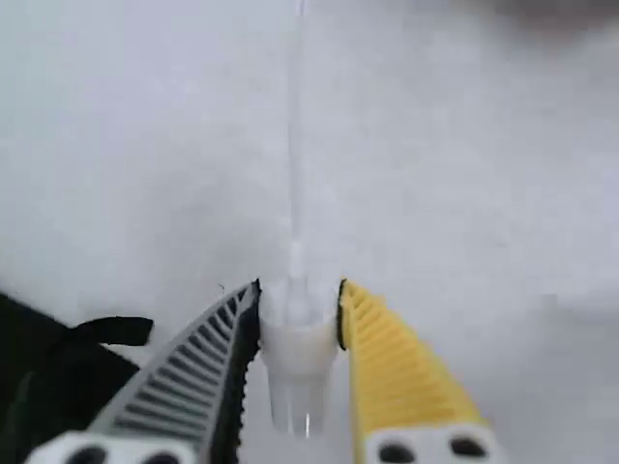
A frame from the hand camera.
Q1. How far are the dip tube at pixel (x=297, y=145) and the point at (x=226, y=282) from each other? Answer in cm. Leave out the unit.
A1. 9.1

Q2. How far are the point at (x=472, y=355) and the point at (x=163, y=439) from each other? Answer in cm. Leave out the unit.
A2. 17.6

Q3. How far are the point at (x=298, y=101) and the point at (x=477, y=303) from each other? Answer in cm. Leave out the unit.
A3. 12.6

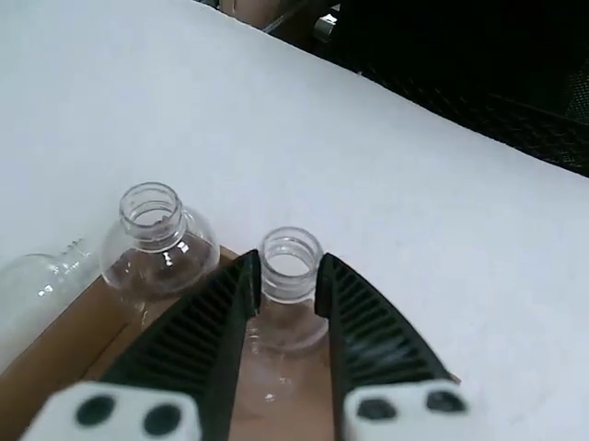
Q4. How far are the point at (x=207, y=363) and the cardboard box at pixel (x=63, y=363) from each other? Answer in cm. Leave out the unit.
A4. 12.4

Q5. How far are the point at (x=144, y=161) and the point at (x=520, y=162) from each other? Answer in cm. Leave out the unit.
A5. 32.4

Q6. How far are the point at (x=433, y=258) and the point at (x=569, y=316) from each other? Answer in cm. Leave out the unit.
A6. 9.6

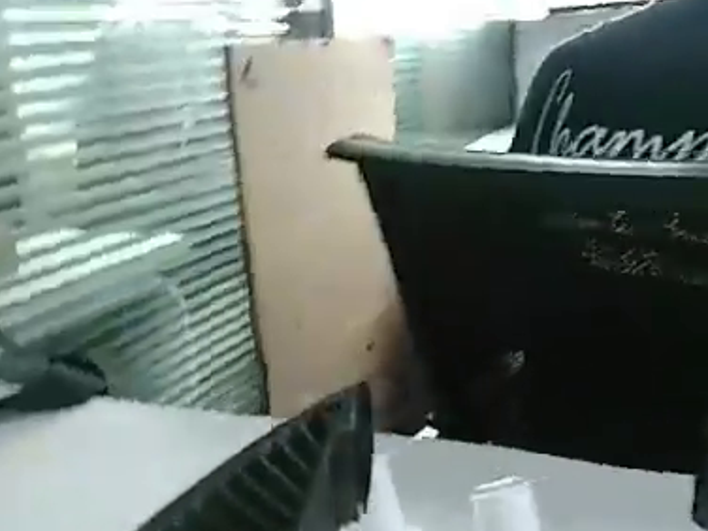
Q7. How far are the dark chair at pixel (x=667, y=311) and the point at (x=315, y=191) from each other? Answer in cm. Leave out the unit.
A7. 79.9

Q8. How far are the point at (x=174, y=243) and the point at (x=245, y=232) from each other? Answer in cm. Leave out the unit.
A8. 9.5

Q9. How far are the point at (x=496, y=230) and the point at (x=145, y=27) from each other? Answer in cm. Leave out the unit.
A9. 69.7

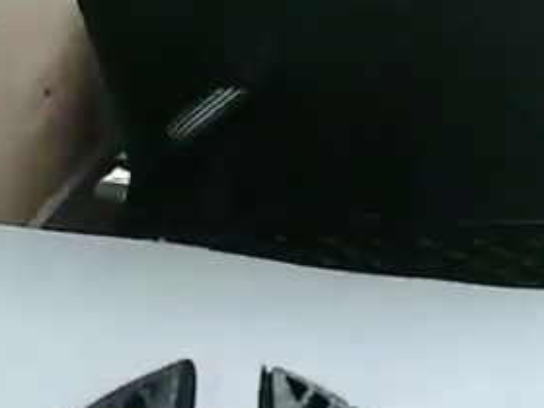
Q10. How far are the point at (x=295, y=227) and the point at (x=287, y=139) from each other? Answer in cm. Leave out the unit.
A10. 6.6

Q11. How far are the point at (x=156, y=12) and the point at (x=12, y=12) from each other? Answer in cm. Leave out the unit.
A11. 76.2

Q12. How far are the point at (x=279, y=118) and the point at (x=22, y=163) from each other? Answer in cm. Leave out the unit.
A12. 79.8

